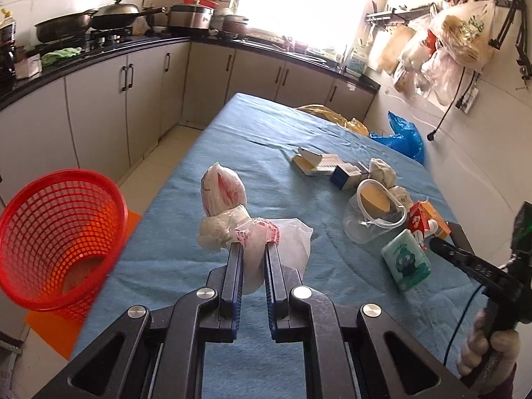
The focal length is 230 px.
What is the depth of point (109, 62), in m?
0.700
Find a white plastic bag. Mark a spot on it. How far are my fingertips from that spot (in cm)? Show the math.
Where the fingertips would meet: pixel (253, 249), depth ≈ 13.1 cm
White plastic bag: pixel (221, 185), depth ≈ 14.4 cm
Forward = object depth - fingertip depth = 14.4 - 13.1 = 1.3 cm
Right of the fingertips ≈ -2.0 cm
Down from the fingertips ≈ -3.8 cm
Total distance = sqrt(forward^2 + right^2 + down^2) = sqrt(1.3^2 + (-2.0)^2 + (-3.8)^2) = 4.5 cm
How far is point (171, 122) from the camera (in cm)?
163.6
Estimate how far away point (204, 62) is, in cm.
146.9
